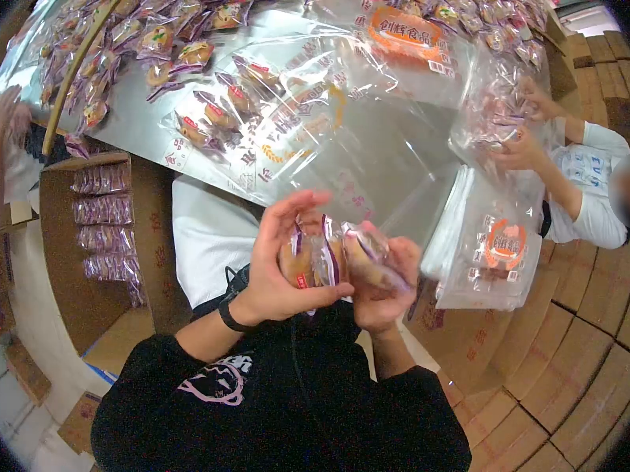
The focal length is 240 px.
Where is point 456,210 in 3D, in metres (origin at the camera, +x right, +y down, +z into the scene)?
(0.291, -0.053, 0.435)

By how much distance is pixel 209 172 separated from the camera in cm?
37.1

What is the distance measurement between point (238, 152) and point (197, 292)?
0.959 feet

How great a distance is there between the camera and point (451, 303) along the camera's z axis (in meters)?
0.467

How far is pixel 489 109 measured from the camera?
0.426m

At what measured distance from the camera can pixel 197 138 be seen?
0.305 meters

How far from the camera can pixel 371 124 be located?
401 millimetres

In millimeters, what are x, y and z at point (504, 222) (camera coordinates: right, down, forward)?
(460, -32, 453)

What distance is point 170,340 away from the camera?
306 mm

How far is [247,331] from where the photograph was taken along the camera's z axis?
12.31 inches

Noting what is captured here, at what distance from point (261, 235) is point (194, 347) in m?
0.213

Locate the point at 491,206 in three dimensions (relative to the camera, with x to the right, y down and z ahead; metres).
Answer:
(0.408, -0.067, 0.446)

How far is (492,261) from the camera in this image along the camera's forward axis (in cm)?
46.6

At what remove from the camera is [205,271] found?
1.474ft

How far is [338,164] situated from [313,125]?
81 millimetres
